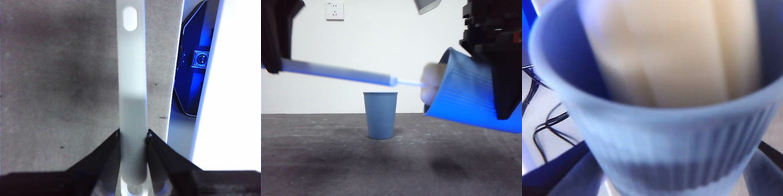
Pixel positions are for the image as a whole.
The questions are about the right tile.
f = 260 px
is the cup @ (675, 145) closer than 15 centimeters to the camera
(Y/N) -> Y
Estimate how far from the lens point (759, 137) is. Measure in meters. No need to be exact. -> Roughly 0.08 meters
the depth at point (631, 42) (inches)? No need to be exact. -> Roughly 4 inches
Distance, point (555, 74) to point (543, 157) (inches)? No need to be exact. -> Roughly 44 inches
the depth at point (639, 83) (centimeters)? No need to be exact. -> Roughly 10 centimeters
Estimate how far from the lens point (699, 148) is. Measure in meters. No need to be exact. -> Roughly 0.07 meters
